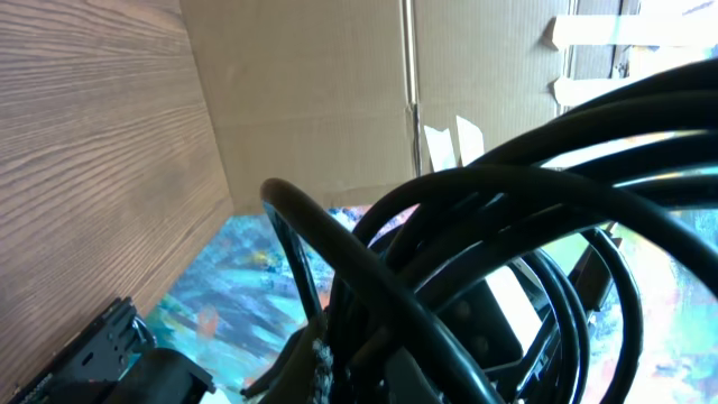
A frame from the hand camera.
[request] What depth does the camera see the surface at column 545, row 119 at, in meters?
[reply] 0.76
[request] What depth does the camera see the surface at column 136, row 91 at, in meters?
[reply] 0.55
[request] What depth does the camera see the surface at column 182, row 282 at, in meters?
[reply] 1.00
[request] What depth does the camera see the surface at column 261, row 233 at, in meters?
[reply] 0.92
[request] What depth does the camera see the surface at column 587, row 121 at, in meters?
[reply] 0.08
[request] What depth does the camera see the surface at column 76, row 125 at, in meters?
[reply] 0.44
